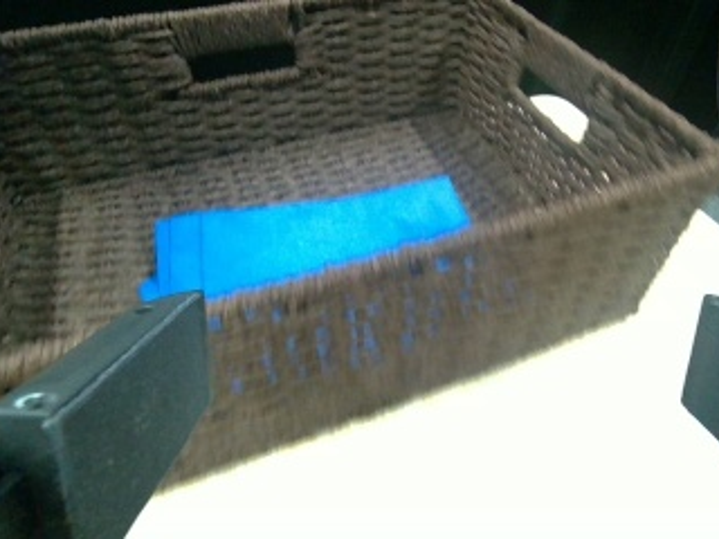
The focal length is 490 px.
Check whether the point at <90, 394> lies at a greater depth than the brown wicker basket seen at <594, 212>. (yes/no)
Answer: no
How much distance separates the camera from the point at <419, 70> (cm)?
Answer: 41.8 cm
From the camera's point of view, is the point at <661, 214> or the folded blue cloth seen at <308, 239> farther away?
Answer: the folded blue cloth seen at <308, 239>
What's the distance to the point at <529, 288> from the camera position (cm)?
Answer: 23.3 cm
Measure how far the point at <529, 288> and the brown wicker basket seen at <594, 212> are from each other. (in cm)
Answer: 4.9 cm
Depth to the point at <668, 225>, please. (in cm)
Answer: 23.8 cm
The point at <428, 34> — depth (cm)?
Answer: 39.8 cm
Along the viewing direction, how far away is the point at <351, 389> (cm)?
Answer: 24.1 cm
